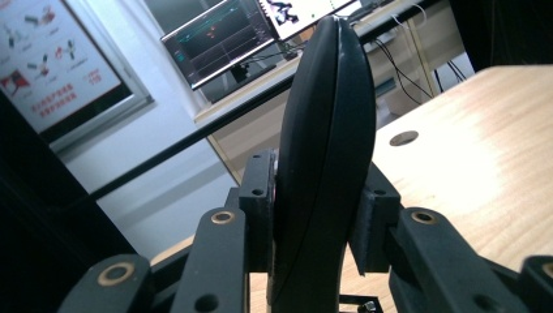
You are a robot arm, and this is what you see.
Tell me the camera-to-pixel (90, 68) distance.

Around 4.2 ft

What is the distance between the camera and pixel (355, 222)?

Around 0.3 ft

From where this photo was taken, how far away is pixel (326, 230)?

Around 0.3 ft

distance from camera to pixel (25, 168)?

Around 3.7 ft

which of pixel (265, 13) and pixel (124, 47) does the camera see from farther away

Pixel (265, 13)

